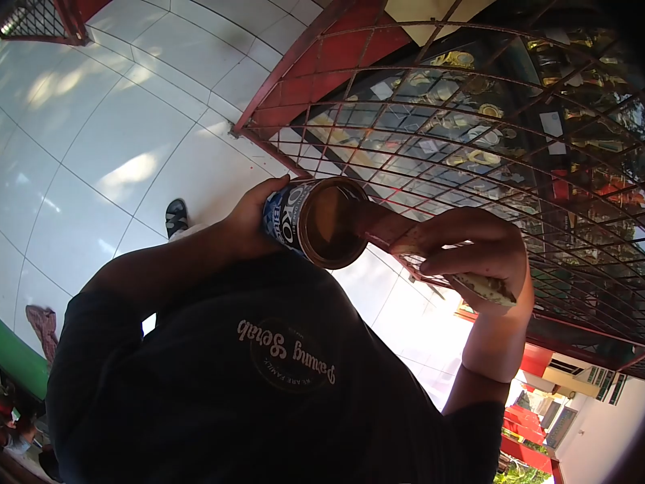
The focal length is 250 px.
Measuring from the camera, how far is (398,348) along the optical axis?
2119 millimetres

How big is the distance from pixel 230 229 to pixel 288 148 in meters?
1.116

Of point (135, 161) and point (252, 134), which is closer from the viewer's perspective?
point (135, 161)

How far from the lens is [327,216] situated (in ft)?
1.034

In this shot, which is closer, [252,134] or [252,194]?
[252,194]

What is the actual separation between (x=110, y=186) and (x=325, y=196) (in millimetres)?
1157

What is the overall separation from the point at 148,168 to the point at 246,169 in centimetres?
54.0

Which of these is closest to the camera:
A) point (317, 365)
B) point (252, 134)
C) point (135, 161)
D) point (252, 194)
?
point (317, 365)

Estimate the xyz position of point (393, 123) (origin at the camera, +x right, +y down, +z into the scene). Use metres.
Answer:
(0.355, -0.575, 1.075)

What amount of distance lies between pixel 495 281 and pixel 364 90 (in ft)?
2.758

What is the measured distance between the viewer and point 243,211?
31.2 centimetres

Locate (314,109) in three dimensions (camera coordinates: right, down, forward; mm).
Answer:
(-27, -597, 1007)

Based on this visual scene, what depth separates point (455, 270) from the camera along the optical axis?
0.169 m

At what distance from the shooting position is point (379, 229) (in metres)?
0.232

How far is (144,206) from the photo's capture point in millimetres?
1002

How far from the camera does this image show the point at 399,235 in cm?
21.9

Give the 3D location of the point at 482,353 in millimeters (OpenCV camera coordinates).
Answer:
(222, 148, 263)

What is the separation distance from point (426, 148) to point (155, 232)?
4.246 feet

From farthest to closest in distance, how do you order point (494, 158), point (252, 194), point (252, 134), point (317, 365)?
1. point (252, 134)
2. point (494, 158)
3. point (252, 194)
4. point (317, 365)

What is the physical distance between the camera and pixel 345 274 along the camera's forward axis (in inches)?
73.51

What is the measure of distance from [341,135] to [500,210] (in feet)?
2.982

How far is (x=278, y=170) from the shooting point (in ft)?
4.331

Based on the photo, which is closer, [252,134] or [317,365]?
[317,365]
